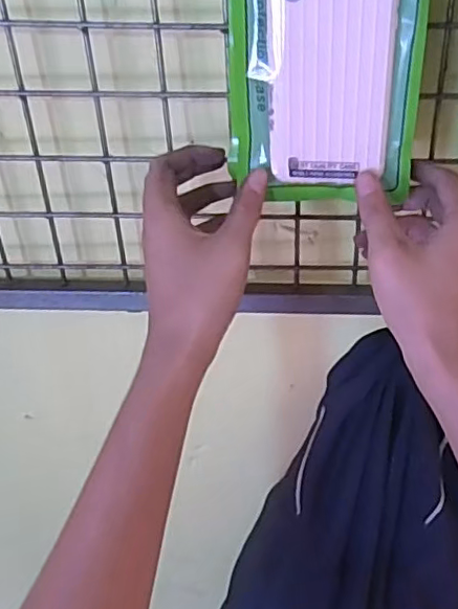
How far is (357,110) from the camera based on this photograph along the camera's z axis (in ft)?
1.187

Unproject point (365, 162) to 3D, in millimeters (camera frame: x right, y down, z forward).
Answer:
(87, -91, 381)

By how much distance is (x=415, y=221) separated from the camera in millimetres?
418

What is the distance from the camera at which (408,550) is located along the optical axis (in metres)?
0.640

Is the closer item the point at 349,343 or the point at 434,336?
the point at 434,336

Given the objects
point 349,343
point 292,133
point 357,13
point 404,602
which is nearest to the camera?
point 357,13

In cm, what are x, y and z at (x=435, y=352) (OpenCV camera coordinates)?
(11.7, 2.7, 34.1)

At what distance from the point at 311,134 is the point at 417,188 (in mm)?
88

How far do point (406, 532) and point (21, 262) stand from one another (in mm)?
455

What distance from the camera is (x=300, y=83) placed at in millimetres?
358

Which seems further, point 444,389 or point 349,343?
point 349,343

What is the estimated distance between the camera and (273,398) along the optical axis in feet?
2.157

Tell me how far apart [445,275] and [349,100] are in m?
0.120

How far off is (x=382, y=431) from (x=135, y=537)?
1.035 ft

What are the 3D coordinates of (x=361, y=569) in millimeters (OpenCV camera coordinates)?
(143, 283, 664)

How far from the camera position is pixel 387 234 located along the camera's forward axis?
359 mm

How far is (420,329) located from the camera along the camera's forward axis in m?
0.344

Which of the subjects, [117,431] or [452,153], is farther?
[452,153]

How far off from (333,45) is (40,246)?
0.341 metres

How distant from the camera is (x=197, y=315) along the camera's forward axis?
1.184 feet

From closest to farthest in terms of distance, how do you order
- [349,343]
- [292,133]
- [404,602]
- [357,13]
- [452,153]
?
1. [357,13]
2. [292,133]
3. [452,153]
4. [349,343]
5. [404,602]

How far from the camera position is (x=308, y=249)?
0.536m

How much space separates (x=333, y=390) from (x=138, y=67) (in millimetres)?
350
